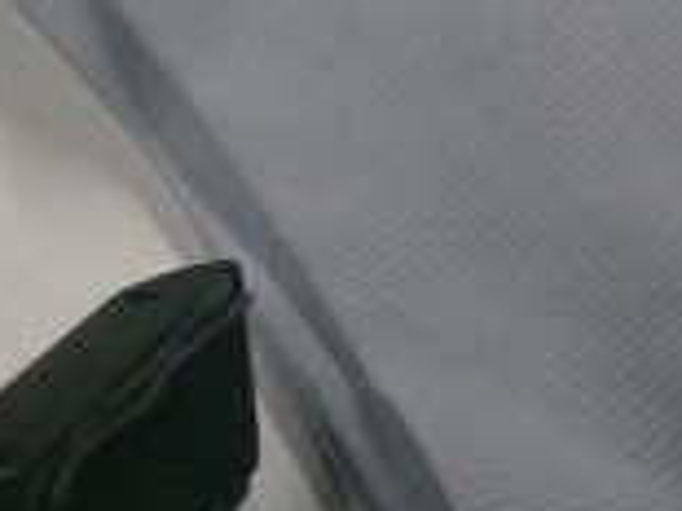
Query: Say whether point x=81, y=143 is located less than 10 in from the camera that shot this. Return JSON.
Result: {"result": true}
Query: What's the z-distance of point x=376, y=508 from the camera, in inches? Return JSON.
Result: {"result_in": 3.8}
Query: Can you measure point x=103, y=94 to point x=539, y=495, in inches? Return JSON.
Result: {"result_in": 3.7}
